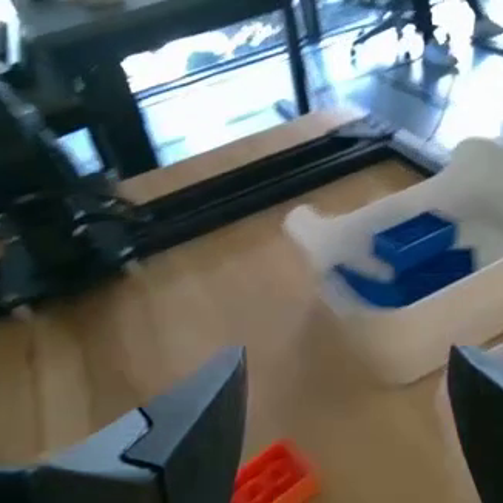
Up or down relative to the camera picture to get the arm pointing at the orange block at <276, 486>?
down
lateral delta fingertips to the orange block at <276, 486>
1.1 in to the left
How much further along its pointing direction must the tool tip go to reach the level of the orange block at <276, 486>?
approximately 5.0 in
